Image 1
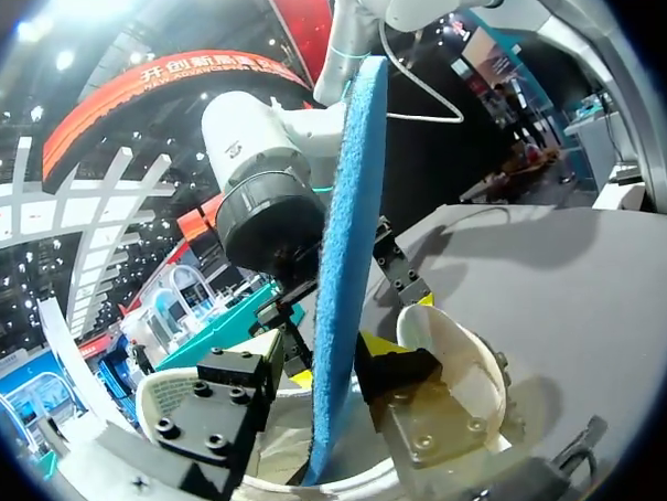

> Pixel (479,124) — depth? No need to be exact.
Roughly 1.9 m from the viewpoint.
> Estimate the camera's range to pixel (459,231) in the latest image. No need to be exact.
About 0.5 m from the camera.
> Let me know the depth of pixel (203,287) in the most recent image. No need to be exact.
Roughly 5.5 m.
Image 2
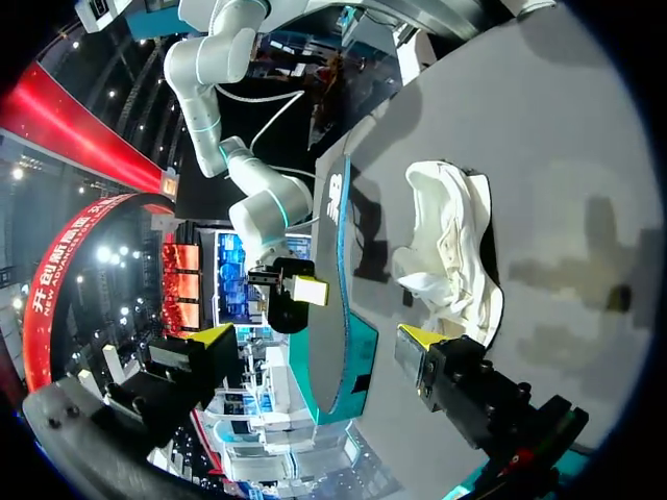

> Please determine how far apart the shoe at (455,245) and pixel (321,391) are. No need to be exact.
~0.2 m
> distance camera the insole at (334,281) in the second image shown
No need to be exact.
0.2 m, roughly.
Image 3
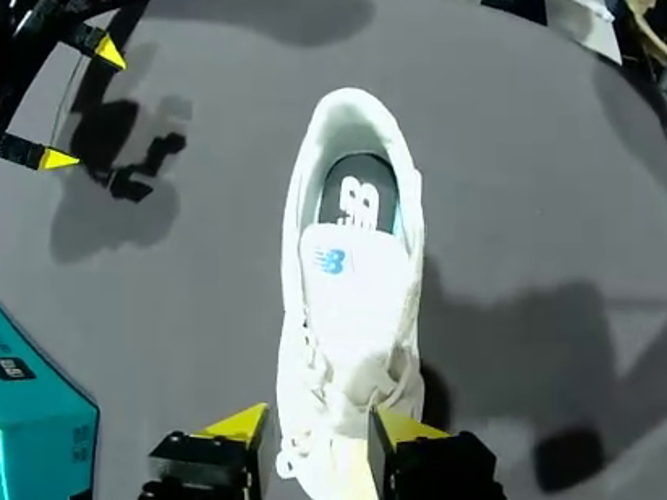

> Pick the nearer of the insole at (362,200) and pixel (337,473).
Pixel (337,473), it seems.
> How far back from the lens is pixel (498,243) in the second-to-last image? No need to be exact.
0.2 m, roughly.
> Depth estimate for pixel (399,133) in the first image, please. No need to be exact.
It's about 2.0 m away.
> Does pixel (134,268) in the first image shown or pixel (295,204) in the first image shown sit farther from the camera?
Pixel (134,268) in the first image shown, it's more distant.
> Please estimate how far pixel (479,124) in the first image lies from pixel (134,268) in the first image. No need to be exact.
Roughly 9.5 m.
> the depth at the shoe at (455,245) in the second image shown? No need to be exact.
0.2 m or so.
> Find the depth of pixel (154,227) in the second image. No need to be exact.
Roughly 5.4 m from the viewpoint.
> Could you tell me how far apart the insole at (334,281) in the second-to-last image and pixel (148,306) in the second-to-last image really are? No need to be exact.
Approximately 7.5 m.
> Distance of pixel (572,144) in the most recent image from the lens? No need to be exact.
Maybe 0.3 m.
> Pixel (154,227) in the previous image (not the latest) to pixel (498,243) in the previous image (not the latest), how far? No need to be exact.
It comes to 7.6 m.
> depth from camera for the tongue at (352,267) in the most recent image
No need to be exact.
Its depth is about 0.2 m.
